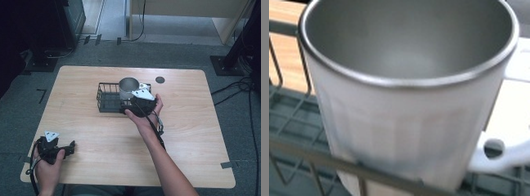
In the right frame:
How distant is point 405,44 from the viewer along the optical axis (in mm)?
168

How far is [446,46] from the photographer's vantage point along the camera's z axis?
16.1 cm

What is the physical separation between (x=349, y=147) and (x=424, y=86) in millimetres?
49

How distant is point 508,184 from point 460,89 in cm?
12.7

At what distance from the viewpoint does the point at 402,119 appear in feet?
0.350

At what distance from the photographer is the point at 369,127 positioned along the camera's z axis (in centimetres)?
11.3

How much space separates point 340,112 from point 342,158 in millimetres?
31

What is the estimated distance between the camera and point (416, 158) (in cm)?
12.3

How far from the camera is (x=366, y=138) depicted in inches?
4.67

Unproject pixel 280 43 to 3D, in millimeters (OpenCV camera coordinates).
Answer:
(-150, -69, 371)

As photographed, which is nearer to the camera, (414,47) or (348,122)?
(348,122)

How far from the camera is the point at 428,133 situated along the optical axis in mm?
113

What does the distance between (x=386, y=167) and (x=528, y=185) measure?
113 mm

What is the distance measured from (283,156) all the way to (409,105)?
15.5 centimetres

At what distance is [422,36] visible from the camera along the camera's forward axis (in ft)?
0.544

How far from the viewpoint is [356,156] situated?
13.0 cm

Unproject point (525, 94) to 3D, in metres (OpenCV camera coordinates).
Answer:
(0.123, -0.003, 0.307)

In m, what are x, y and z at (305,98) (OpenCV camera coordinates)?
(-0.077, 0.001, 0.240)
